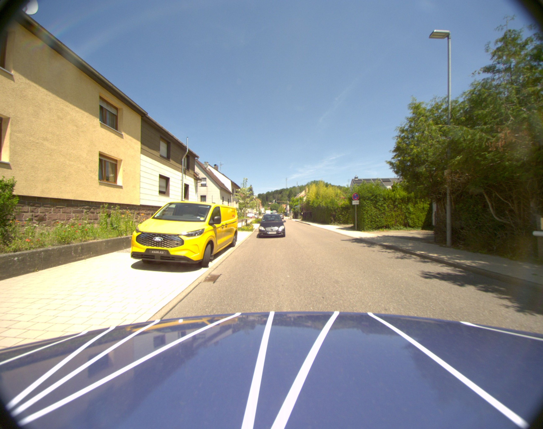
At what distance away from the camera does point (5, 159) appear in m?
5.91

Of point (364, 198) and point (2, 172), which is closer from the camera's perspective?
point (2, 172)

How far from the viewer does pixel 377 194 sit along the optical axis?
14.0 m

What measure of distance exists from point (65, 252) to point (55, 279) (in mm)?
961

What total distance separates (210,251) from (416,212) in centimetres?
1476

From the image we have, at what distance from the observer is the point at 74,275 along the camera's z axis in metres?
4.81

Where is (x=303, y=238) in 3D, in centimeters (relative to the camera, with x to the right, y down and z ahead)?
(199, 144, 1239)

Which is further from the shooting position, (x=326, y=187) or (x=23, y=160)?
(x=326, y=187)

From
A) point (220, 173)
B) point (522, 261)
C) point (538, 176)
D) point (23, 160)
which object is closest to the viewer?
point (538, 176)

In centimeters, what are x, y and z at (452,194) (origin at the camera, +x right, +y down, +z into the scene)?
(657, -80, 697)

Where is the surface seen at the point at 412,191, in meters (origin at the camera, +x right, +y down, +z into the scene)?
(6.62, -1.20, 9.03)

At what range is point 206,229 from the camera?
5582 millimetres

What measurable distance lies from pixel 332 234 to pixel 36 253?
1442cm

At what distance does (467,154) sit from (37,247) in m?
12.3

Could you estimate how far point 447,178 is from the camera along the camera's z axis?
684cm

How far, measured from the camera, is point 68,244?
563cm

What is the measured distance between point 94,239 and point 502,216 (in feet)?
43.6

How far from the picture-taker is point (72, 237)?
6004 mm

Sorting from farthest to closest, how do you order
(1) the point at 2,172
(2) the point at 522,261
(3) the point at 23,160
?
1. (3) the point at 23,160
2. (1) the point at 2,172
3. (2) the point at 522,261

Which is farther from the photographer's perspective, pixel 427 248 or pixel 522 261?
pixel 427 248

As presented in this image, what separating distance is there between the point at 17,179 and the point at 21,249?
3573 mm

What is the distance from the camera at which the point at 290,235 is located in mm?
14114

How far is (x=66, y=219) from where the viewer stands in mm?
7693
